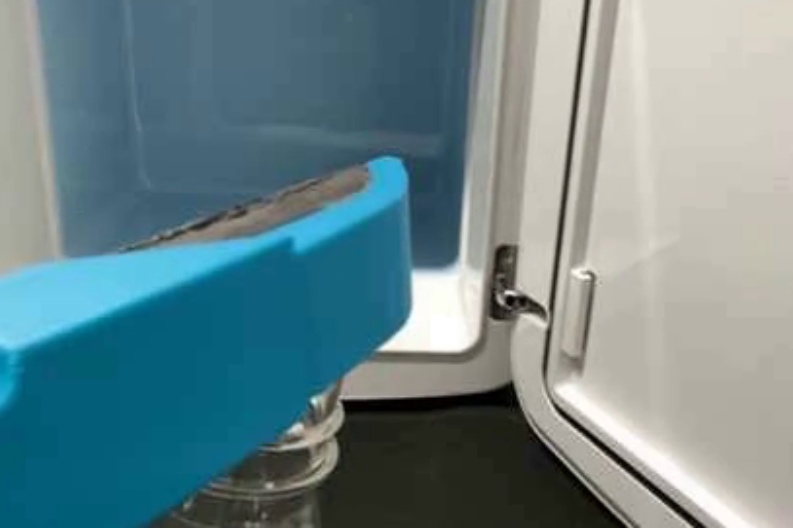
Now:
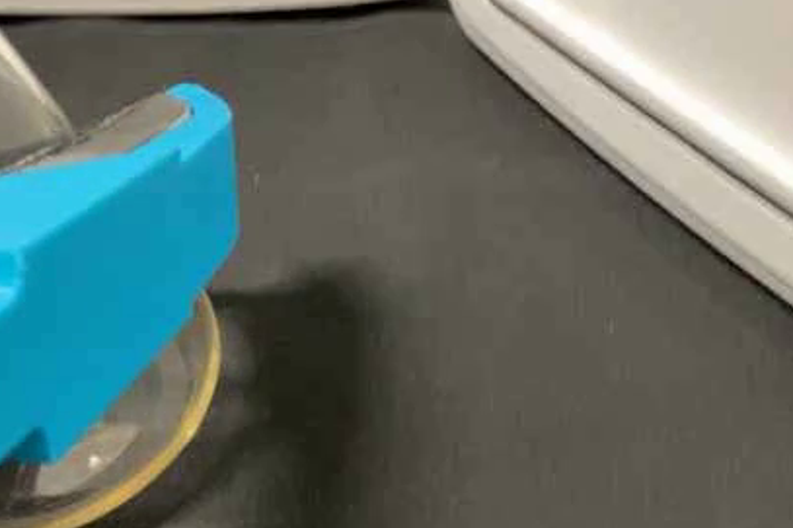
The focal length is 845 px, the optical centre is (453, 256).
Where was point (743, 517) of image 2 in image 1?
out of view
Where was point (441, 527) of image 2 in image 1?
out of view
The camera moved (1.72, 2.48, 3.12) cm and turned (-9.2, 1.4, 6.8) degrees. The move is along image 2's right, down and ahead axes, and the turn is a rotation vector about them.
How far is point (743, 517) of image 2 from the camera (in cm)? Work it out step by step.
Same point in image 1: out of view, so can't triangulate
Depth by eye ≈ 18.7 cm
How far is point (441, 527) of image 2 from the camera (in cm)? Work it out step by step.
Same point in image 1: out of view, so can't triangulate
Depth by eye ≈ 18.3 cm
